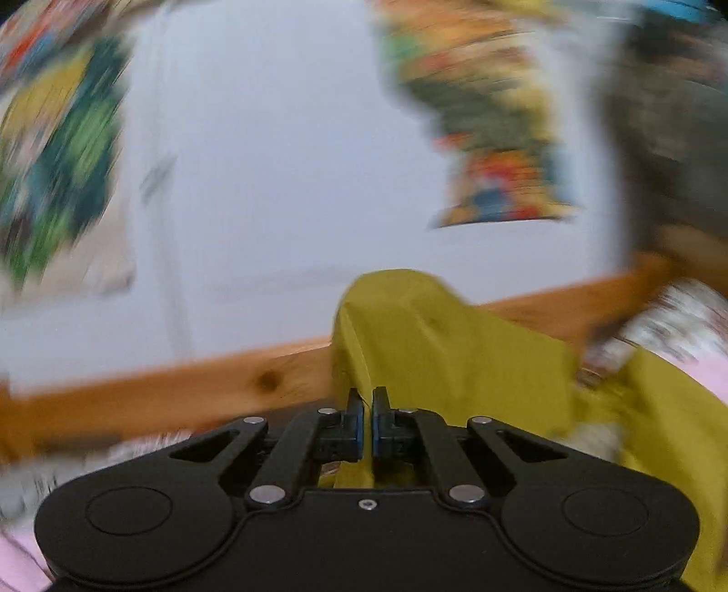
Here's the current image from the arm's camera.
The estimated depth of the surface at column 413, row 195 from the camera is 37 cm.
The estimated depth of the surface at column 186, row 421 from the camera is 28 cm.
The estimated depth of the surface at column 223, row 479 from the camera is 6 cm.
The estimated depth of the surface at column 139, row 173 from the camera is 30 cm.
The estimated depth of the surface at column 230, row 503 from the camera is 6 cm.
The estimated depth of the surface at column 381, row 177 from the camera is 36 cm.
